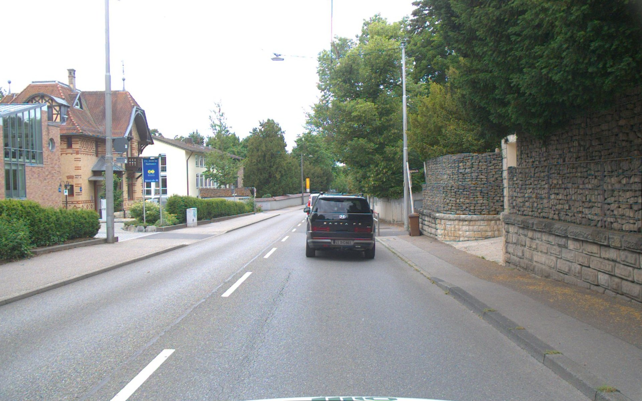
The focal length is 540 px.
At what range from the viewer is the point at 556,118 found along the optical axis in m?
9.52

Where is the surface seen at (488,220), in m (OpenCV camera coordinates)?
(5.42, 0.73, 18.10)

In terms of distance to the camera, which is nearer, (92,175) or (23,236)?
(23,236)

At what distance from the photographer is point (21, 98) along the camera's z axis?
142ft

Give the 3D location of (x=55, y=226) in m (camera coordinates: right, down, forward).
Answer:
(-8.45, 0.86, 16.83)

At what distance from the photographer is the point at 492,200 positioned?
59.9 feet

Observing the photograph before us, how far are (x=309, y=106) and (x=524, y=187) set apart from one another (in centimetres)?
2653

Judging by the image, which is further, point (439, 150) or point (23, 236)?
point (439, 150)

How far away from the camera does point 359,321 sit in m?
6.94

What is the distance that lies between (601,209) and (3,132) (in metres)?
33.2

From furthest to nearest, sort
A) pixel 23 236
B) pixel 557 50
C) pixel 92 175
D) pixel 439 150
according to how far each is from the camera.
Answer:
pixel 92 175
pixel 439 150
pixel 23 236
pixel 557 50

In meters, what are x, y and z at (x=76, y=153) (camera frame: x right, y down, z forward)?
(-19.15, -3.21, 41.35)

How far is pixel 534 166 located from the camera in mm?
11288

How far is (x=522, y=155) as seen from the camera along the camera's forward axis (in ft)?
40.5

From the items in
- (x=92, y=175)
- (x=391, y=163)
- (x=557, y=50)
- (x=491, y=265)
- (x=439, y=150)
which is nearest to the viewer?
(x=557, y=50)

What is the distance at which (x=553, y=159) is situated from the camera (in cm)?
1072

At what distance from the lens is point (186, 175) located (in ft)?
244

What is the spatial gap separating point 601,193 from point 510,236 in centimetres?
375

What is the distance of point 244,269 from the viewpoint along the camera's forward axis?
11.9 metres

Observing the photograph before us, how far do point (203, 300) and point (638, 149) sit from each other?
22.2 ft

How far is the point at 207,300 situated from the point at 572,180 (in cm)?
653

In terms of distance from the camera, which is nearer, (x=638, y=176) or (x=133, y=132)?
(x=638, y=176)

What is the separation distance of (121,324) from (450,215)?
13870mm
